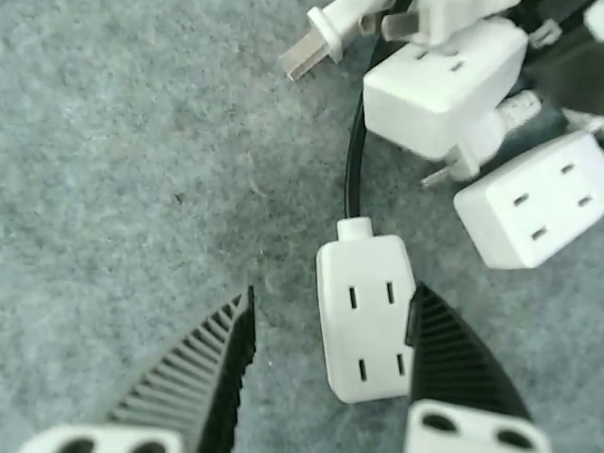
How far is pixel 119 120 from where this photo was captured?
0.382ft

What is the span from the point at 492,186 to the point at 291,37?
0.222 feet

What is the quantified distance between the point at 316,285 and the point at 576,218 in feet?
0.241

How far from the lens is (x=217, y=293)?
12.2cm

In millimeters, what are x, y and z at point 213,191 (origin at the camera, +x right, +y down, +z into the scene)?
(-22, -9, 120)

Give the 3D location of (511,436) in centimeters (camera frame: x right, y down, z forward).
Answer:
(3.6, 3.6, 7.2)

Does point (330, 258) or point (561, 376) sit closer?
point (330, 258)

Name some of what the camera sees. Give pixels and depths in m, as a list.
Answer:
- smooth white outlet block [363,320]: 0.114 m

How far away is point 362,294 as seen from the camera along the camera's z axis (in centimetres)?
11.5

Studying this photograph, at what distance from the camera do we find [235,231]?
122 millimetres

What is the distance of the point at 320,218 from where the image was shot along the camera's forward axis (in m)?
0.124

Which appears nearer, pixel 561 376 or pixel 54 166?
pixel 54 166

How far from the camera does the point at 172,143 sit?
0.388 ft

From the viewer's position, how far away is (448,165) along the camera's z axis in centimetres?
12.5

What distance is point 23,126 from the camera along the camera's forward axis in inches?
4.48

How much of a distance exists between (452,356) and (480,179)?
0.060 meters

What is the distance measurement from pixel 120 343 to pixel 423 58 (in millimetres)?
111
